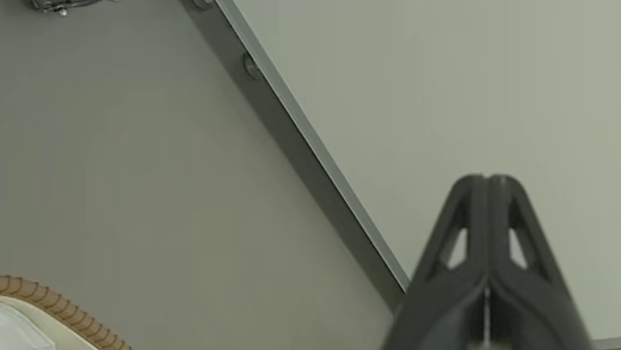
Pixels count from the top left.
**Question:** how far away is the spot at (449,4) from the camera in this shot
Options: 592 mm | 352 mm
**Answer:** 592 mm

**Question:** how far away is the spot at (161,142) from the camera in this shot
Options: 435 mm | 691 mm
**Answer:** 691 mm

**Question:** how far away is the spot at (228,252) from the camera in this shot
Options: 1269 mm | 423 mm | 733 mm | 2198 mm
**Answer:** 733 mm

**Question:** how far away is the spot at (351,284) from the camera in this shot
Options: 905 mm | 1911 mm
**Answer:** 905 mm

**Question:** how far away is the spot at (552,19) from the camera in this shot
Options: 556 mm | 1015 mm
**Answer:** 556 mm

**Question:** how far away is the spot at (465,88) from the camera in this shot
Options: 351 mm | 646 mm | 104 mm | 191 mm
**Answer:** 646 mm

